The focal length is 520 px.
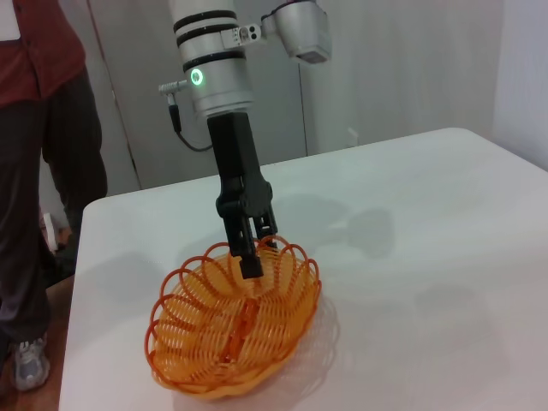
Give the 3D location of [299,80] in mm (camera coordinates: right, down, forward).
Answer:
(79, -514, 2102)

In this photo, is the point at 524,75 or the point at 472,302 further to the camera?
the point at 524,75

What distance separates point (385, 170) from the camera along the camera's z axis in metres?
0.747

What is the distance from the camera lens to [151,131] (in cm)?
205.0

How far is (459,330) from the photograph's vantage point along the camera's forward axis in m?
0.457

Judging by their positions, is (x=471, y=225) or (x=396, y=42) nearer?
(x=471, y=225)

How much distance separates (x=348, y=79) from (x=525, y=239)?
1.078 meters

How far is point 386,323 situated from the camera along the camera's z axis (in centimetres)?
47.0

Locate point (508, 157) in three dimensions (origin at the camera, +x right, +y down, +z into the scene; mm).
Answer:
(329, -71, 754)

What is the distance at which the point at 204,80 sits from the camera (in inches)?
15.98

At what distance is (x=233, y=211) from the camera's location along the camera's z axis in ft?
1.392

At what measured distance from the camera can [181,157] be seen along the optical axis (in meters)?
2.146

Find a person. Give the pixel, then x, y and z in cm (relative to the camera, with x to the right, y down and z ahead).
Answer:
[34,170], at (-60.4, -8.9, 129.0)

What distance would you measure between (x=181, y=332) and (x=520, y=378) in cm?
27.1

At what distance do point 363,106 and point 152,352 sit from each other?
119.3 cm

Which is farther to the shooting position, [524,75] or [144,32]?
[144,32]

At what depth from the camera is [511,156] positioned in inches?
29.79

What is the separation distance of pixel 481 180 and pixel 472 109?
0.283m
